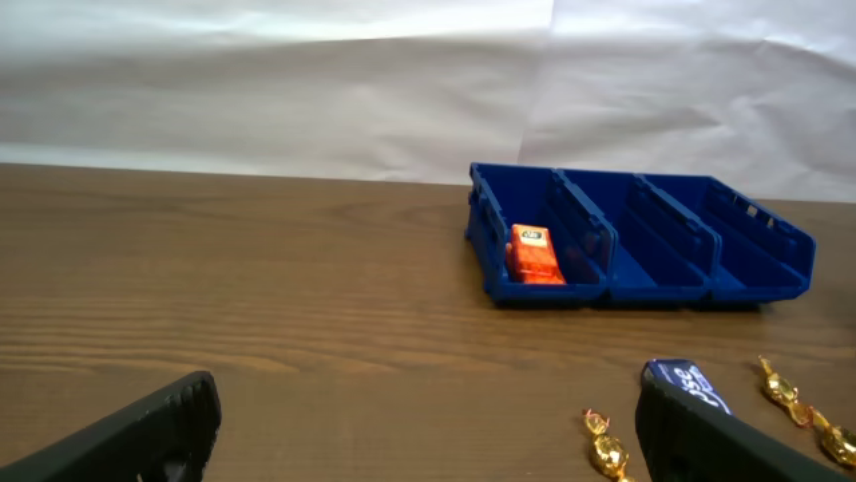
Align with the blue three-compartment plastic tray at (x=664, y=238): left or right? right
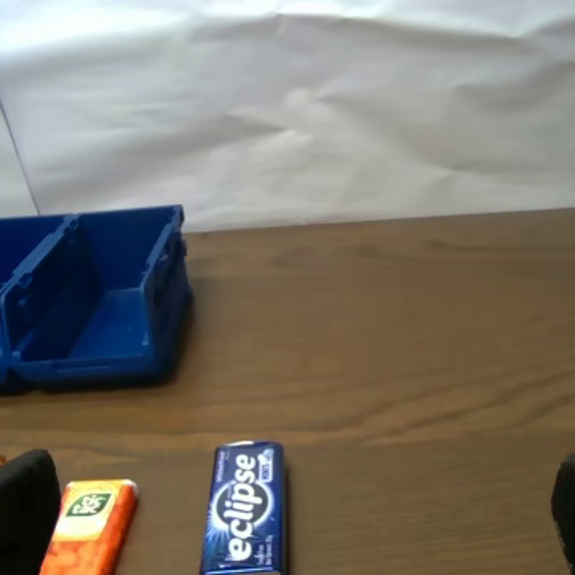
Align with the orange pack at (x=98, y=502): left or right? left
